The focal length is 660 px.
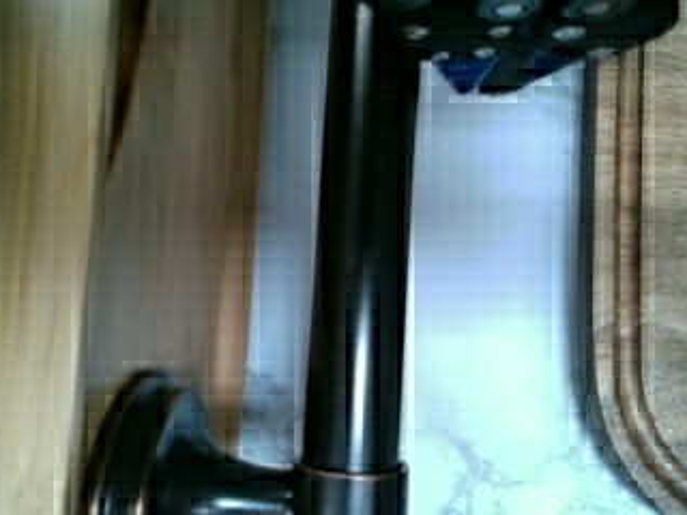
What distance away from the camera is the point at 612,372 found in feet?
0.67

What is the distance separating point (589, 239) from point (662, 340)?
38 millimetres

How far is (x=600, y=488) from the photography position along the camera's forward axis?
20.8 centimetres

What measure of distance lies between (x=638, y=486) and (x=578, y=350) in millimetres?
44

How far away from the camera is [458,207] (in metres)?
0.22

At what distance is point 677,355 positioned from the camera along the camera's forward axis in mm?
203

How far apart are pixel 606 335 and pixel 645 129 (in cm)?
6.7

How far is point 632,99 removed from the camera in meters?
0.21

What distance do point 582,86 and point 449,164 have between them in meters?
0.05

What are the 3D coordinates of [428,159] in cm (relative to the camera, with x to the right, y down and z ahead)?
(2.9, -3.3, 22.2)

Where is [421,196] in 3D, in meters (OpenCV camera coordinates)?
(0.026, -0.021, 0.221)

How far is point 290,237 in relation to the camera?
0.22m

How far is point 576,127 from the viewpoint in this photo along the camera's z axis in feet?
0.72

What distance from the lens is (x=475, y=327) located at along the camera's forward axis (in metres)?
0.22

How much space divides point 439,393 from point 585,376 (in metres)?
0.05

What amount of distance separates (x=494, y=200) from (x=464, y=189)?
0.01 metres

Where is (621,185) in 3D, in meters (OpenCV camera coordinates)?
(0.088, -0.023, 0.210)

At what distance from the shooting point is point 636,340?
206mm
